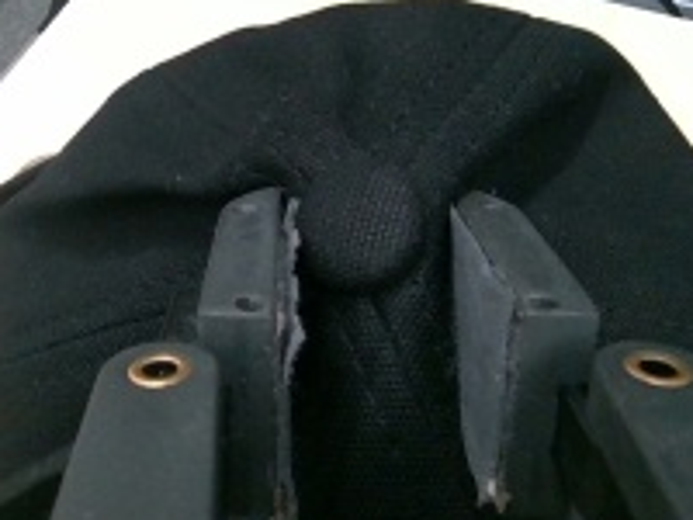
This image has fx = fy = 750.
pixel of the round button = x=362, y=223
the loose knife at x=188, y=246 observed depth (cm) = Not in this picture
